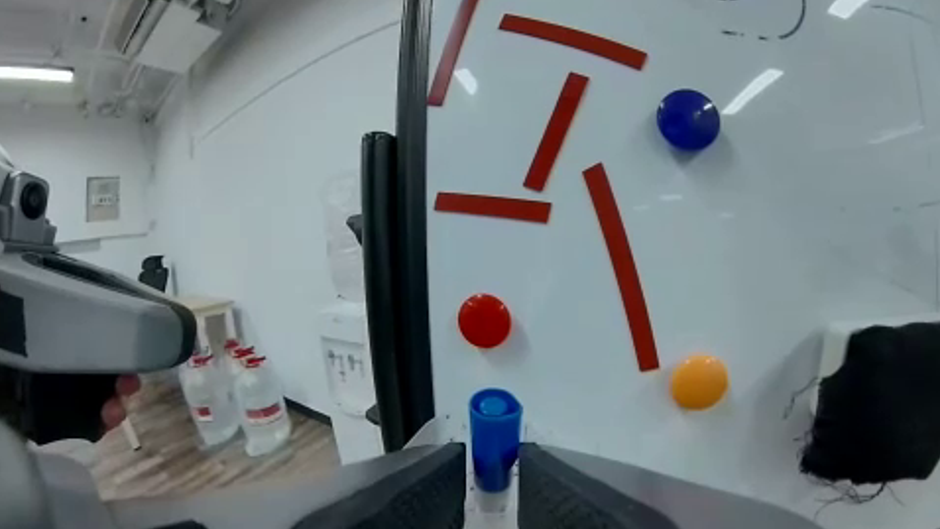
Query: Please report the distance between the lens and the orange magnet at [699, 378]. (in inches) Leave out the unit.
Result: 4.9
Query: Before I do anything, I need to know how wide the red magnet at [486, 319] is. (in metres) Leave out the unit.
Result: 0.031
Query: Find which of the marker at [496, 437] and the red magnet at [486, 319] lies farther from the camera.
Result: red magnet
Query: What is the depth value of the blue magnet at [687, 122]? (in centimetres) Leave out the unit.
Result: 10.6
